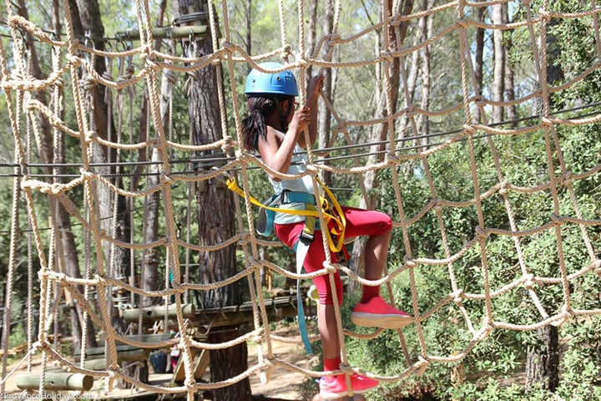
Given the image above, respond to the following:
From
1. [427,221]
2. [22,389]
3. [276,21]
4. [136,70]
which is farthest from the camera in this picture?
[276,21]

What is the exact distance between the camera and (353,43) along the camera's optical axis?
17766mm

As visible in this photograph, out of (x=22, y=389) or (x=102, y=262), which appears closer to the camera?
(x=102, y=262)

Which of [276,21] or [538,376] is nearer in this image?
[538,376]

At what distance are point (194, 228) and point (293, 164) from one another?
29.0 ft

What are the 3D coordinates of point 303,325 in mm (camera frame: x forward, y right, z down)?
(2275, 11, 457)

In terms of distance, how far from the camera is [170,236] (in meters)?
2.14

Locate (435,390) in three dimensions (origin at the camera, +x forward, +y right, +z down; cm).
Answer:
(519, 113, 159)

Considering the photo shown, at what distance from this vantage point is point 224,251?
462 centimetres

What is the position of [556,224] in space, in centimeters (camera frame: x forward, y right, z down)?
(243, 100, 9)

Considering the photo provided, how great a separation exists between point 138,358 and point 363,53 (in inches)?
602

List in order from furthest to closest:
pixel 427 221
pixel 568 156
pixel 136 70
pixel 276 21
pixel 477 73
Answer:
pixel 276 21
pixel 136 70
pixel 477 73
pixel 427 221
pixel 568 156

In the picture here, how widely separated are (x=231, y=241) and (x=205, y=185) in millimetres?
2082

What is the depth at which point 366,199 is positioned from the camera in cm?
271

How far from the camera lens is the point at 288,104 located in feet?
7.51

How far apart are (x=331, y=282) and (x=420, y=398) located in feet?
11.8

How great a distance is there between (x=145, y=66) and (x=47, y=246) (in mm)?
10704

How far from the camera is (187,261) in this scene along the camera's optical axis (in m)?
4.34

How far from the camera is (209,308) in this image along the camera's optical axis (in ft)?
14.8

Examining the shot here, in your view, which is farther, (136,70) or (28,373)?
(136,70)

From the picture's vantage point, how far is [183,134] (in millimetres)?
10477

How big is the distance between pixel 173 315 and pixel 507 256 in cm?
232

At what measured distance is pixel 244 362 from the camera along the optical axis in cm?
462
